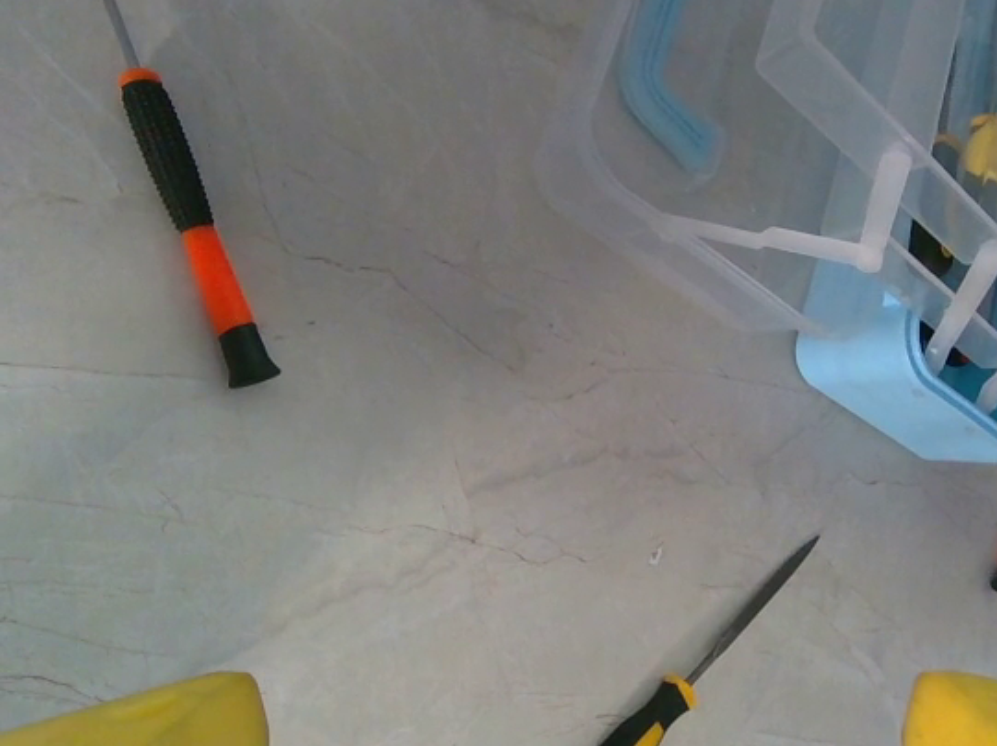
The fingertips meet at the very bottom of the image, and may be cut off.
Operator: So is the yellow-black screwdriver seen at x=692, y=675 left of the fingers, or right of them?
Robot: right
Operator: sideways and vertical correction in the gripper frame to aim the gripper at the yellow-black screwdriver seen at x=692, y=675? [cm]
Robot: right 5.0 cm and down 16.5 cm
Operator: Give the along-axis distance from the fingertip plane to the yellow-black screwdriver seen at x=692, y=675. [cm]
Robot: 17.7 cm
